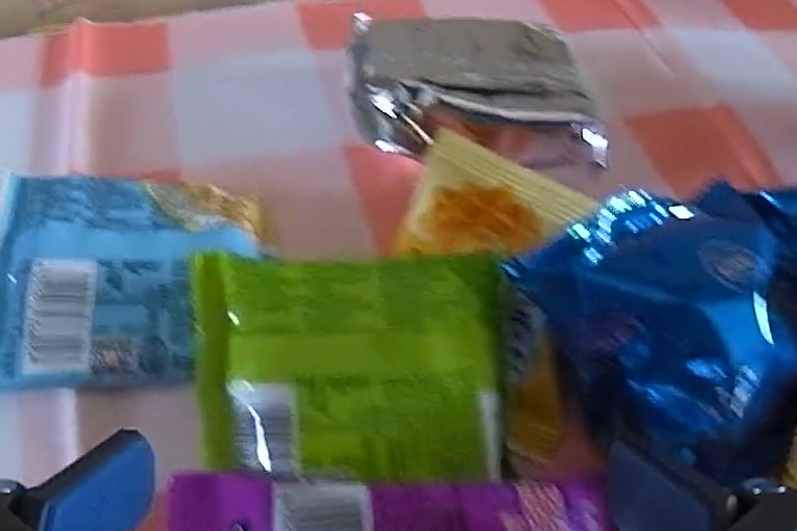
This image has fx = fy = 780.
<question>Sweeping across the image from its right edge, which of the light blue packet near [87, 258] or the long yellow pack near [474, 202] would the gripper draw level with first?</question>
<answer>The long yellow pack.</answer>
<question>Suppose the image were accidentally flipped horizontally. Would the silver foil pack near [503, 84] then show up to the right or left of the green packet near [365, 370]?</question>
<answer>Left.</answer>
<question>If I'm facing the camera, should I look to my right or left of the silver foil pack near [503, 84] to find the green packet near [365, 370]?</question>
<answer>Right.</answer>
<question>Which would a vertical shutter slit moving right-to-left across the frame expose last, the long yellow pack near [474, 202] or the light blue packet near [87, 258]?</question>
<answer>The light blue packet.</answer>
